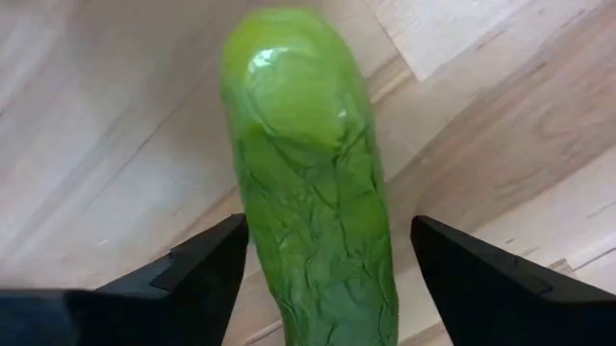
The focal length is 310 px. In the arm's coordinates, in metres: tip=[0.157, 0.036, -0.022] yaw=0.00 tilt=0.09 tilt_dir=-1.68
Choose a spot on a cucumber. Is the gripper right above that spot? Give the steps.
Cucumber: pixel (314, 182)
Spot straight below the gripper: (338, 229)
Error right in the image ≈ -0.009 m
Error up in the image ≈ 0.026 m
Image right, in the arm's axes = (cos(yaw), sin(yaw)) = (cos(0.00), sin(0.00)) = (1.000, 0.000)
Image up, in the arm's axes = (-sin(yaw), cos(yaw)) = (0.000, 1.000)
Move = error right × image right + error up × image up = -0.009 × (1.000, 0.000) + 0.026 × (0.000, 1.000) = (-0.009, 0.026) m
Target = tip + move = (0.157, 0.036) + (-0.009, 0.026) = (0.148, 0.062) m
Distance to move = √((-0.009)² + 0.026²) = 0.028 m
Lined up (within 0.02 m)? 0.028 ≥ 0.02, so no
